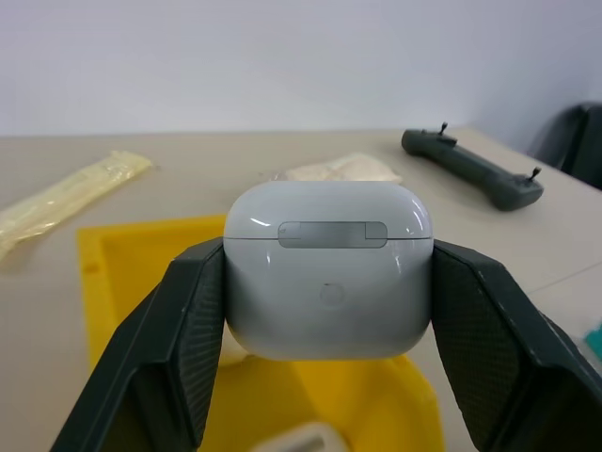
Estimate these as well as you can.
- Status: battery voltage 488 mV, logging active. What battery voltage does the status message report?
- 488 mV
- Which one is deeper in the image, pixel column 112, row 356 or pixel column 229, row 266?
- pixel column 229, row 266
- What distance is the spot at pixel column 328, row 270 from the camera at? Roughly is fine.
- 3 in
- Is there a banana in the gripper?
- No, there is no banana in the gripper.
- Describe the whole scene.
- Two black gripper fingers hold a glossy white rounded case above a yellow container on a pale tabletop. Behind it are a clear plastic-wrapped item on the left and a dark elongated device with two small sticks on the right. A plain pale wall fills the background.
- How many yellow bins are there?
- One
